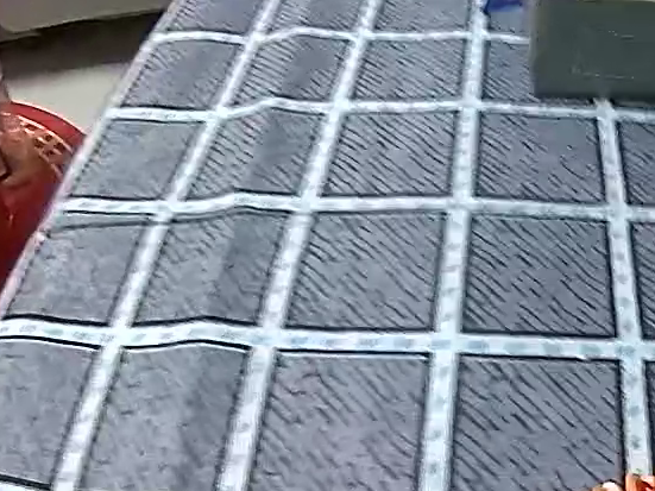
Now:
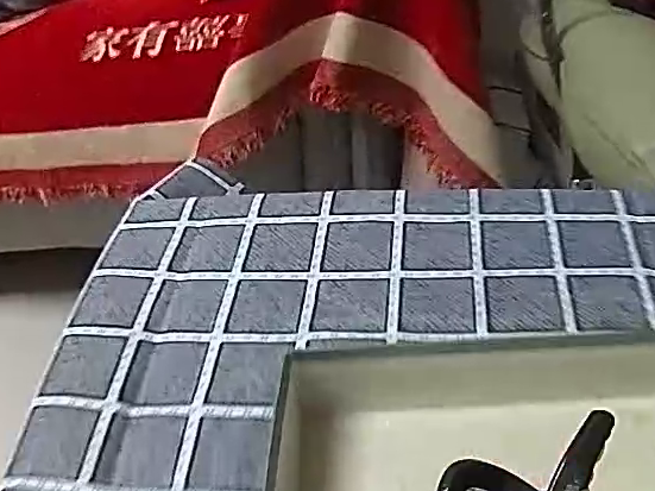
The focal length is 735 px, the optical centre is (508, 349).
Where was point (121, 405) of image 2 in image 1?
out of view
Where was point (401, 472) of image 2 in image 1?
out of view
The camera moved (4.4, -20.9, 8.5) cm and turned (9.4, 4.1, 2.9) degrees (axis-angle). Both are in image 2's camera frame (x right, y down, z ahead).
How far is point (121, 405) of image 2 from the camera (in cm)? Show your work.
Same point in image 1: out of view, so can't triangulate
Depth by eye: about 27.2 cm
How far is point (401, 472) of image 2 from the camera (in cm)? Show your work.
Same point in image 1: out of view, so can't triangulate
Depth by eye: about 26.2 cm
